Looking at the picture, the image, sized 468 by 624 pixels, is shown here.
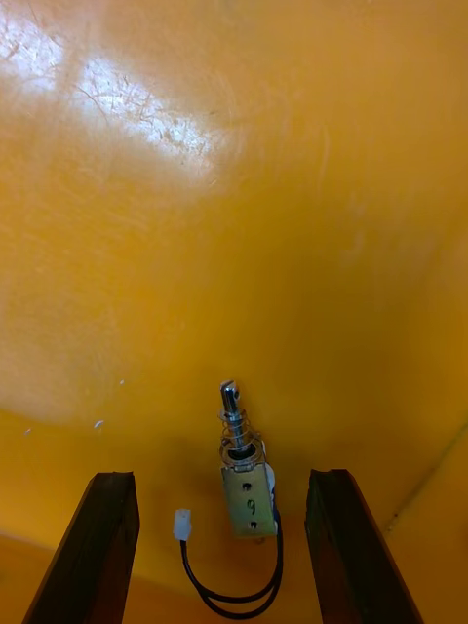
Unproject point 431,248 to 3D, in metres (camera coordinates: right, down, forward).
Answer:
(0.059, -0.016, 0.109)

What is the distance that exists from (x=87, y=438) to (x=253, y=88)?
11.7 cm

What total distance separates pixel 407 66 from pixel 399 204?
0.03 metres

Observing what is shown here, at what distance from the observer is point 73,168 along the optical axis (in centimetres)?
10.2

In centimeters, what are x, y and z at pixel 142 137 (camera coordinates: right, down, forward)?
(-2.1, -4.3, 10.0)

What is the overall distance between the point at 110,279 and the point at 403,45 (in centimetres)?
9.8

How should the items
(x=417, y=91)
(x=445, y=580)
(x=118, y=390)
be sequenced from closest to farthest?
(x=417, y=91) < (x=118, y=390) < (x=445, y=580)

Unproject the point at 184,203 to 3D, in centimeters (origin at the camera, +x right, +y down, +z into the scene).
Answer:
(-1.1, -2.7, 10.5)

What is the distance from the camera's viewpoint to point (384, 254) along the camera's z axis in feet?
0.36

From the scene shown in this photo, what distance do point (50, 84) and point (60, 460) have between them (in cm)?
11.4

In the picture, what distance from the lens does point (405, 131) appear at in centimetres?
10.0

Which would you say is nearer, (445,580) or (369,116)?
(369,116)

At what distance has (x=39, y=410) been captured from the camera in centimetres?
12.3

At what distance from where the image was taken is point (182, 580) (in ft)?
0.48

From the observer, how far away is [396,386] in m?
0.12

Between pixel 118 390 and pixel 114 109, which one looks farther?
pixel 118 390

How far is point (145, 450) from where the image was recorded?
0.420 ft

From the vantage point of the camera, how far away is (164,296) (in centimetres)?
11.2

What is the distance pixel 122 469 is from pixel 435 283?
0.383ft

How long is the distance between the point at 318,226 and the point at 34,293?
3.31 inches

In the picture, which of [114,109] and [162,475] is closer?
[114,109]

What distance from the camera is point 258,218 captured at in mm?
106

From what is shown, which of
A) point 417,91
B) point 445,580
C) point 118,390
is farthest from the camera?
point 445,580
